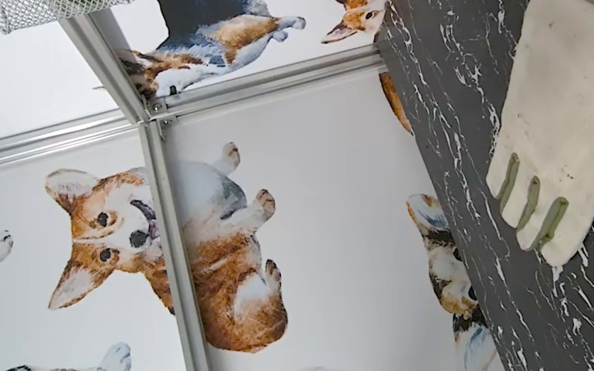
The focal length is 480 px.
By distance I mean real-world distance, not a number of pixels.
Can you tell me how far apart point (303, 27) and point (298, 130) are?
161mm

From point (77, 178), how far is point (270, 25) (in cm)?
36.0

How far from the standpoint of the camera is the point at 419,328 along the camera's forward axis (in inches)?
28.55

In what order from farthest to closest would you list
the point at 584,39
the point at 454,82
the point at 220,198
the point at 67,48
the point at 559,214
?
the point at 220,198 > the point at 67,48 > the point at 454,82 > the point at 559,214 > the point at 584,39

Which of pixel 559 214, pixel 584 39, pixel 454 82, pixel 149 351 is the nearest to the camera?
pixel 584 39

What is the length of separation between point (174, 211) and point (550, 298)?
52.9cm

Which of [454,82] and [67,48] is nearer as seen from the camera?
[454,82]

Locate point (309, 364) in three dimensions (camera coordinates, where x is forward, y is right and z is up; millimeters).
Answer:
(715, 24, -241)

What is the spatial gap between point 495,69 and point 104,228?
584 millimetres

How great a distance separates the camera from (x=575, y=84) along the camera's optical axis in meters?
0.351

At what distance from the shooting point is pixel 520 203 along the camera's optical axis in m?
0.483

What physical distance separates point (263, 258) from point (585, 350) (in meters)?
0.454

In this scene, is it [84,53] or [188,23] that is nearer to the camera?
[84,53]

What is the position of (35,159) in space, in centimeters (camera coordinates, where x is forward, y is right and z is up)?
(77.8, -38.4, 3.9)

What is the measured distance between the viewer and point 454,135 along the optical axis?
637 millimetres

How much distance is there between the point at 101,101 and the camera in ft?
2.461

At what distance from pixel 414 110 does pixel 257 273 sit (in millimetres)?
351

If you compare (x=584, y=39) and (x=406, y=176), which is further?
(x=406, y=176)

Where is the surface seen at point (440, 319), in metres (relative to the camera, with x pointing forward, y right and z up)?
(0.728, 0.226, -0.193)

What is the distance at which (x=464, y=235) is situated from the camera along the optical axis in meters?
0.687

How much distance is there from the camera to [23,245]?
0.745m

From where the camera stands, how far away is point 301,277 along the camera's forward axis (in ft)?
2.445

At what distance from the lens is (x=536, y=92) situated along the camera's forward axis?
0.403m
